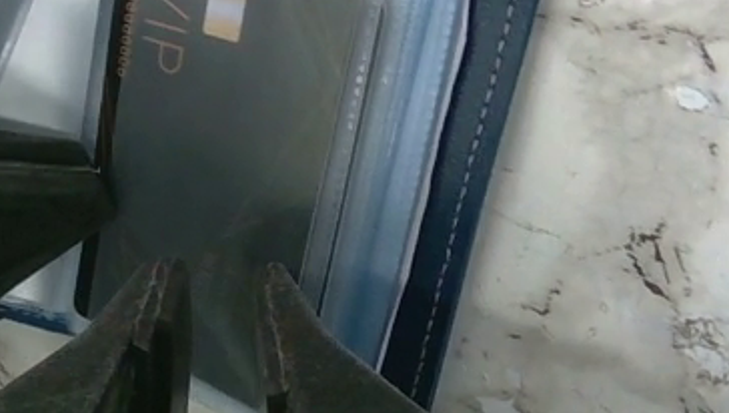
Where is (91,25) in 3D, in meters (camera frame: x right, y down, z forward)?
(-0.057, -0.038, 0.174)

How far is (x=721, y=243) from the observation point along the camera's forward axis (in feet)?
0.504

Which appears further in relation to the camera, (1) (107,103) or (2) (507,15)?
(1) (107,103)

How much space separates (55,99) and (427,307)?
0.090 meters

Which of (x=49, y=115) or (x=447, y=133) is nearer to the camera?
(x=447, y=133)

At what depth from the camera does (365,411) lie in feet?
0.276

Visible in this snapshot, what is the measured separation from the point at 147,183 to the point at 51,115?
0.027 m

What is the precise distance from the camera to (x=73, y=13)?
0.175m

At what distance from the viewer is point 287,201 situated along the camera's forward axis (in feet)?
0.558

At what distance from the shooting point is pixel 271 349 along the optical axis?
103 mm

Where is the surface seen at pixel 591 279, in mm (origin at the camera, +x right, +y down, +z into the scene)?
(40, 13, 162)

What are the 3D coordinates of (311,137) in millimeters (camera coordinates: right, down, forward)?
(-11, -13, 166)

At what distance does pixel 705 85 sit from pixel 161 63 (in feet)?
0.326

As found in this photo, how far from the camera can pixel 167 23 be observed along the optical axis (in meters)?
0.170

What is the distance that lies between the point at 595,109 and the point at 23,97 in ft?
0.387

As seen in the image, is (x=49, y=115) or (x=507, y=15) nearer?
(x=507, y=15)

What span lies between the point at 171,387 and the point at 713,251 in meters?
0.093

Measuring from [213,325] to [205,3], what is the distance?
66 mm

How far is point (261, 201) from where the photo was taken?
172mm

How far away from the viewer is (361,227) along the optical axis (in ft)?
0.549

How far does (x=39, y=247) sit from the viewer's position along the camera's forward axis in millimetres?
169
